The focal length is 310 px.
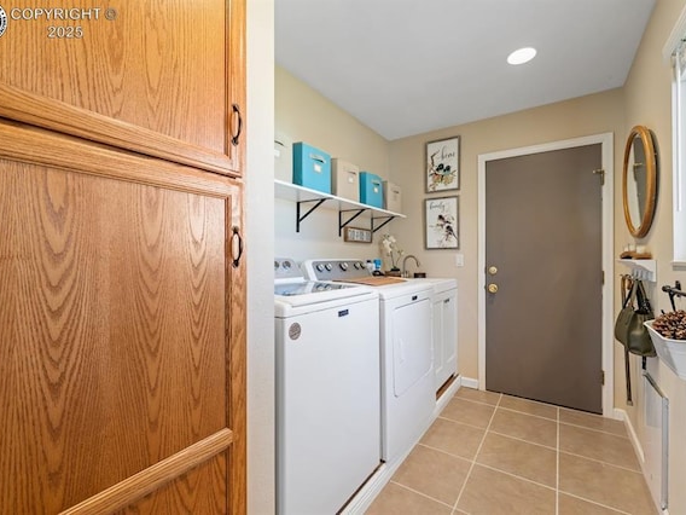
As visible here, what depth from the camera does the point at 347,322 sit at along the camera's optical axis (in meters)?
1.44

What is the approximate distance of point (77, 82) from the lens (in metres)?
0.60

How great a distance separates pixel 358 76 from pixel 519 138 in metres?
1.46

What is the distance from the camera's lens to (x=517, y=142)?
257cm

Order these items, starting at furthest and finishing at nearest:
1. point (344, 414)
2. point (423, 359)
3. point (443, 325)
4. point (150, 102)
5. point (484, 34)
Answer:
point (443, 325)
point (423, 359)
point (484, 34)
point (344, 414)
point (150, 102)

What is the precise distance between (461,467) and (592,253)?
1786mm

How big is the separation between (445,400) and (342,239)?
5.07ft

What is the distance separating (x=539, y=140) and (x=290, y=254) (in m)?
2.18

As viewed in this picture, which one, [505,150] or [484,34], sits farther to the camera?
[505,150]

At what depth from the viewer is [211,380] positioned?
32.6 inches

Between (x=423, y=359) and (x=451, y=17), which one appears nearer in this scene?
(x=451, y=17)

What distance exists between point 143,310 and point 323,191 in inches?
58.3

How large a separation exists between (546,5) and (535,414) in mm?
2594

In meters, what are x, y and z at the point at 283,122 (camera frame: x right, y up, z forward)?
(-0.39, 0.88, 2.05)

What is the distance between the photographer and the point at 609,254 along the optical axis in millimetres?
2218

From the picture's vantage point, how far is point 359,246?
2.86 meters

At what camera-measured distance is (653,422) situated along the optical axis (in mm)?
1484

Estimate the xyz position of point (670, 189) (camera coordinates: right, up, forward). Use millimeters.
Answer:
(1392, 290, 1284)

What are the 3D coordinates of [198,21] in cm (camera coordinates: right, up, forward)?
(-36, 58, 78)

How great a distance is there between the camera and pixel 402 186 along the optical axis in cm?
316

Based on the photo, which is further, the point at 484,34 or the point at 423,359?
the point at 423,359

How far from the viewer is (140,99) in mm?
686

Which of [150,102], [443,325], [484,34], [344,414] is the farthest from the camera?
[443,325]
